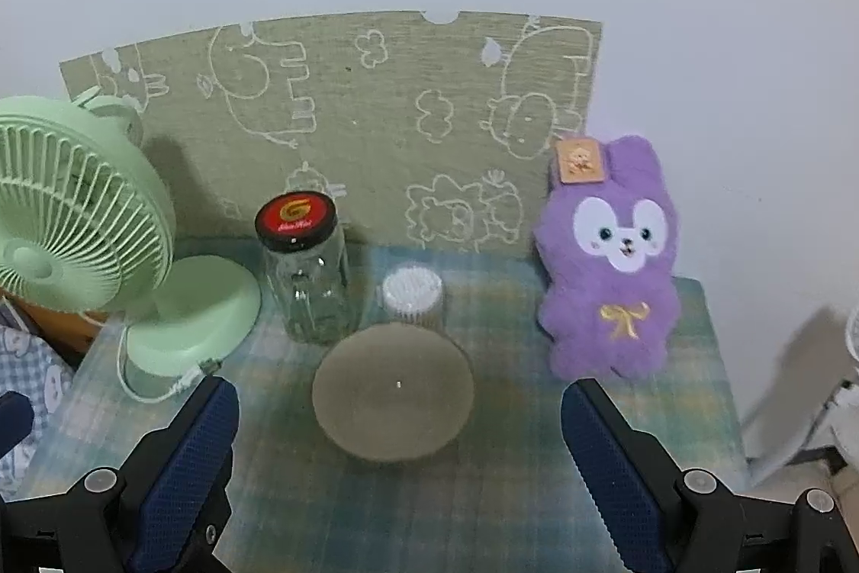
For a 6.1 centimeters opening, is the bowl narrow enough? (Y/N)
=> N
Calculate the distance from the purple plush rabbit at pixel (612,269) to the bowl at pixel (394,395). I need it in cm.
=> Roughly 21.2 centimeters
